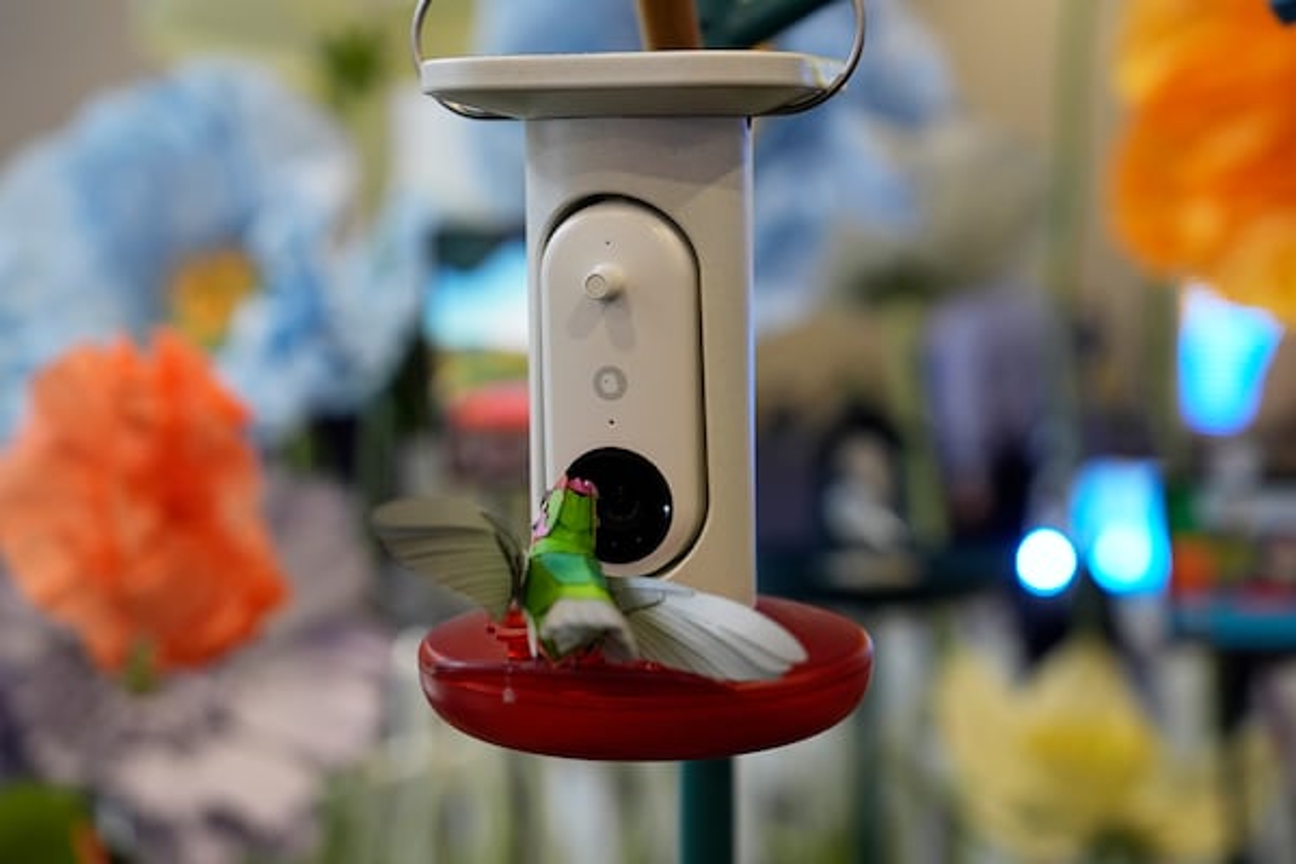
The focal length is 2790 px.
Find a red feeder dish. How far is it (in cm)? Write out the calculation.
Position in the image: (640, 696)
Edge pixels: (428, 696), (865, 687)
Apparent size = sqrt((865 - 428)^2 + (696 - 687)^2) = 437 px
Real size ≈ 15.7 cm
Depth = focal length * real size / apparent size = 2790 * 15.7 / 437 = 100.2 cm
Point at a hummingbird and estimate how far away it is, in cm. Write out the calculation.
Position in the image: (579, 588)
Edge pixels: (376, 515), (791, 666)
Apparent size = sqrt((791 - 376)^2 + (666 - 515)^2) = 442 px
Real size ≈ 15.7 cm
Depth = focal length * real size / apparent size = 2790 * 15.7 / 442 = 99.1 cm
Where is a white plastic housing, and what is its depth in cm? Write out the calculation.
Position in the image: (646, 273)
Edge pixels: (612, 57), (690, 584)
Apparent size = sqrt((690 - 612)^2 + (584 - 57)^2) = 533 px
Real size ≈ 20.6 cm
Depth = focal length * real size / apparent size = 2790 * 20.6 / 533 = 107.8 cm
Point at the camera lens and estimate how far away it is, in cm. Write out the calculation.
Position in the image: (625, 504)
Edge pixels: (610, 448), (642, 556)
Apparent size = sqrt((642 - 610)^2 + (556 - 448)^2) = 113 px
Real size ≈ 4.4 cm
Depth = focal length * real size / apparent size = 2790 * 4.4 / 113 = 108.6 cm
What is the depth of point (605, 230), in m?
1.078
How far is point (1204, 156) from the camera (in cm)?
137.2
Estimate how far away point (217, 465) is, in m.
1.446
